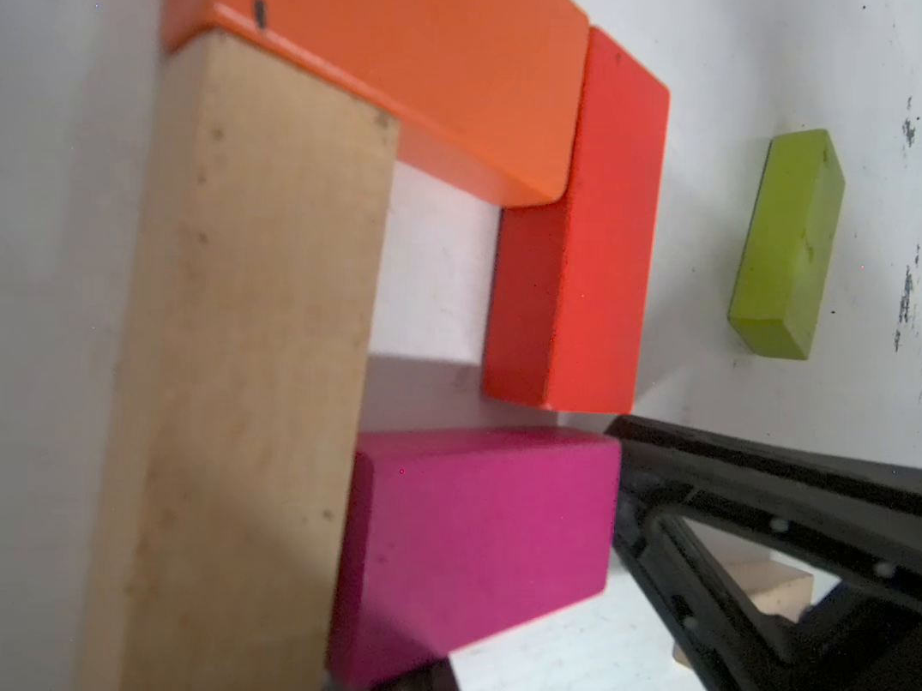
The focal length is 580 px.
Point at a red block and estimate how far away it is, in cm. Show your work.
Pixel: (577, 235)
Edges: (554, 410), (603, 33)
Apparent size = sqrt((603 - 554)^2 + (410 - 33)^2) = 380 px
True size: about 6.0 cm
Distance from the camera = focal length * true size / apparent size = 580 * 6.0 / 380 = 9.2 cm
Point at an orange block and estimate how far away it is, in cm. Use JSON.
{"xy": [391, 3], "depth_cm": 6.9}
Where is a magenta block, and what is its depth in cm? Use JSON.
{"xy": [479, 546], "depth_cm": 8.7}
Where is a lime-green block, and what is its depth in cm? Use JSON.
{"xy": [787, 243], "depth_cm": 17.1}
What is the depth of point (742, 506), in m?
0.109
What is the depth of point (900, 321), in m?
0.334
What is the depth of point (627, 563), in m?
0.119
